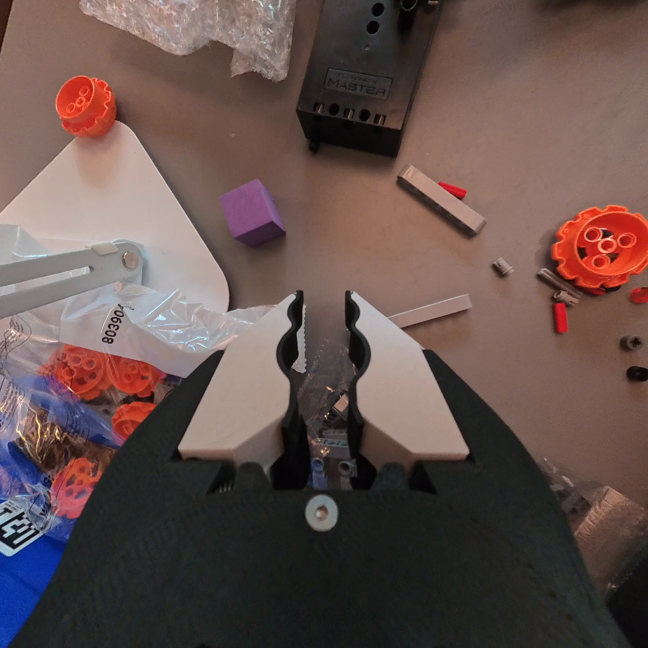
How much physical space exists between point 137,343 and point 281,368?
10.4cm

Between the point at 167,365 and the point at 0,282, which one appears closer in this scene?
the point at 0,282

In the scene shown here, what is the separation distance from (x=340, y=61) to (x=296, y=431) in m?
0.17

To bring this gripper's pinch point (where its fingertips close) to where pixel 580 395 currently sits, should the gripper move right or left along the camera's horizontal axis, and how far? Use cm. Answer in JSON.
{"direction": "right", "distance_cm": 14.0}

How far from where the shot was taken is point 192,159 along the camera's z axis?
0.587ft

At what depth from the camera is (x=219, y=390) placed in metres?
0.08

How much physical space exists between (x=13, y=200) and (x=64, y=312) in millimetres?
140

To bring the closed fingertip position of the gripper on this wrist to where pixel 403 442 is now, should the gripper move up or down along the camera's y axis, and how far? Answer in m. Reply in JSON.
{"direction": "down", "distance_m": 0.044}

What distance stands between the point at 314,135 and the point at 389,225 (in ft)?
0.23

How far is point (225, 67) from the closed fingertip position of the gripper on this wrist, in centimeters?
16.1

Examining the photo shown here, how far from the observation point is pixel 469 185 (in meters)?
0.15

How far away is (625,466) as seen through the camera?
0.479 feet

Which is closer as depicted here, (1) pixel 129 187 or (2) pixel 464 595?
(2) pixel 464 595

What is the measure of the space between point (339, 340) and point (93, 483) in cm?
18.5

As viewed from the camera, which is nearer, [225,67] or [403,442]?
[403,442]

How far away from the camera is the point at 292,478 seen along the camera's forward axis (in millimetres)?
160

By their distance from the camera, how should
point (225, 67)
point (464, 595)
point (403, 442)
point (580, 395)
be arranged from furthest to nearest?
point (225, 67) > point (580, 395) > point (403, 442) > point (464, 595)

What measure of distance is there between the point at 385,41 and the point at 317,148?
0.06 metres

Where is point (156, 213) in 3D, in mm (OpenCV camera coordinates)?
(-111, -73, 180)

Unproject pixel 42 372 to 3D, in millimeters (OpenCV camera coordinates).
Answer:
(-171, 29, 165)

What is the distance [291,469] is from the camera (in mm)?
159

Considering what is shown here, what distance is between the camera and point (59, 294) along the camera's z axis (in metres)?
0.13

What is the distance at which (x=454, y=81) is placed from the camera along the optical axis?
15.1 centimetres

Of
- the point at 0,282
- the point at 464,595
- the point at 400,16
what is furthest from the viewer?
the point at 400,16

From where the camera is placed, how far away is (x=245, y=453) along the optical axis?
0.06 metres

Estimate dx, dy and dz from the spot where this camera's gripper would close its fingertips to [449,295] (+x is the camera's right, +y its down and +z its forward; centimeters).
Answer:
(7.3, -0.1, 0.6)

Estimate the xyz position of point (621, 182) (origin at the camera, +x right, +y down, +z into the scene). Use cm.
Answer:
(15.3, -7.3, 14.0)
